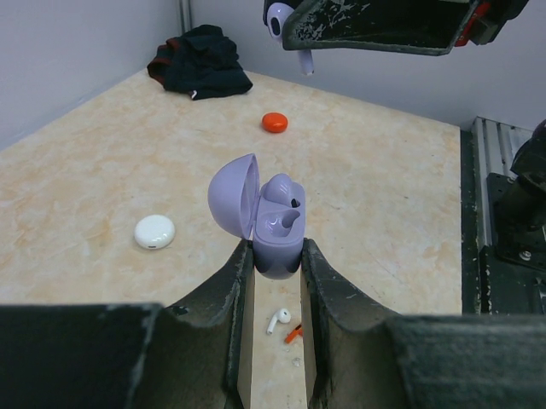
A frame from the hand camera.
Q: What's the distance to the red earbud at pixel (293, 334) from the camera position? Use a full sentence.
A: In camera coordinates, the red earbud at pixel (293, 334) has a depth of 349 mm.
Q: Estimate, in the real 3D scene, the distance from the red earbud at pixel (293, 334) to the open lavender charging case at pixel (274, 239). Use a full sentence.
A: The red earbud at pixel (293, 334) and the open lavender charging case at pixel (274, 239) are 256 mm apart.
Q: 180 mm — is the round white case at pixel (154, 232) closer than that to the camera? Yes or no?
A: no
Q: Estimate the camera's range to the white earbud at pixel (276, 317). Use a full sentence.
A: The distance between the camera and the white earbud at pixel (276, 317) comes out to 364 mm.
